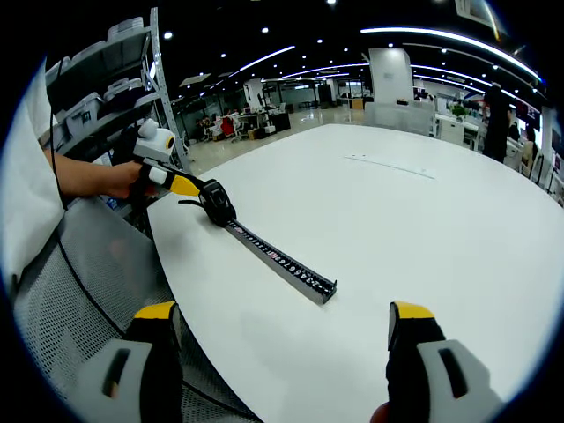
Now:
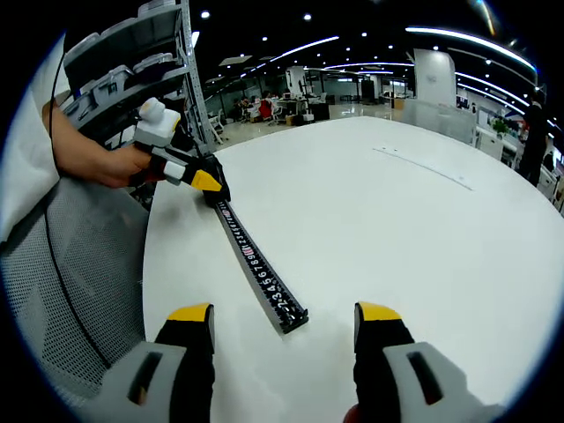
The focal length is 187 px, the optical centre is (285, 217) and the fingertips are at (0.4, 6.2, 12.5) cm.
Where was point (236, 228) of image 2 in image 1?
[254, 240]
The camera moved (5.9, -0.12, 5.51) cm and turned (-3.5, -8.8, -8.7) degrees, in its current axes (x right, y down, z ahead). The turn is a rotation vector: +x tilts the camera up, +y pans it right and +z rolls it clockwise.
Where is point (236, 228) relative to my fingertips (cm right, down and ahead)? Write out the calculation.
Same point in image 1: (254, 240)
Lens distortion: small
Without the rotation = (254, 240) rotated by (3.5, 8.8, 8.7) degrees = (281, 226)
Parallax in x = 281 − 236 = 45 px
Pixels from centre = 281 − 285 = -4 px
Depth = (focal length × move right − pixels from centre × move ahead) ÷ parallax = (187 × 5.9 − (-4) × 5.51) ÷ 45 = (1103.3 − (-22.04)) ÷ 45 = 1125.34 ÷ 45 = 25.0 cm
Right of the camera ≈ -6.7 cm
Down from the camera ≈ 1.5 cm
From the fingertips = (right, down, depth) − fingertips = (-6.7, 1.5, 25.0) − (0.4, 6.2, 12.5) = (-7.1, -4.7, 12.5) cm
Would the fingertips close on that exact spot? no
